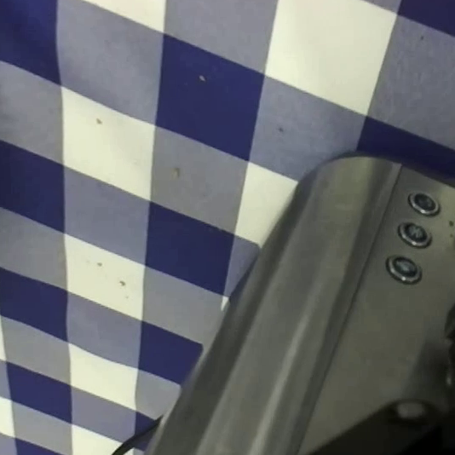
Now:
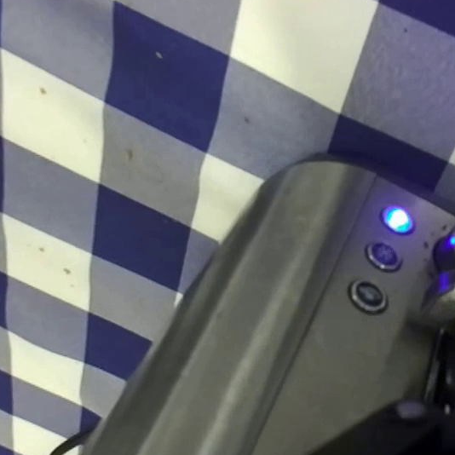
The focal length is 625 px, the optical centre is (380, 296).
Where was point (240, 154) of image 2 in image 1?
[277, 161]
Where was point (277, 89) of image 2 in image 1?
[307, 99]
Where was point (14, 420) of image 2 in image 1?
[74, 429]
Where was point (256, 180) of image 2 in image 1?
[292, 182]
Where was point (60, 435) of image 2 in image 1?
[116, 440]
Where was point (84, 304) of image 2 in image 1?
[138, 313]
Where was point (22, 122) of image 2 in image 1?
[81, 150]
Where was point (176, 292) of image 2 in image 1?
[223, 296]
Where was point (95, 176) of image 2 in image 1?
[146, 194]
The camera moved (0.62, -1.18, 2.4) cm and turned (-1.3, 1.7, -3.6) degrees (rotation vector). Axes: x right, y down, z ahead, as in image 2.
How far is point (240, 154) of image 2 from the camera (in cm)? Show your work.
Same point in image 1: (277, 161)
Lens distortion: small
Without the rotation = (277, 161) rotated by (1.3, -1.7, 3.6) degrees = (267, 138)
Shift in x = 267 - 240 = 27 px
Pixels from centre = 267 - 380 = -113 px
Depth = (focal length × move right - pixels from centre × move ahead) / shift = (625 × 0.62 - (-113) × 2.4) / 27 = (387.5 - (-271.2)) / 27 = 658.7 / 27 = 24.4 cm
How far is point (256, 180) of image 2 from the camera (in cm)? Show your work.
Same point in image 1: (292, 182)
Lens distortion: small
Without the rotation = (292, 182) rotated by (1.3, -1.7, 3.6) degrees = (280, 161)
Shift in x = 280 - 256 = 24 px
Pixels from centre = 280 - 380 = -100 px
Depth = (focal length × move right - pixels from centre × move ahead) / shift = (625 × 0.62 - (-100) × 2.4) / 24 = (387.5 - (-240)) / 24 = 627.5 / 24 = 26.1 cm
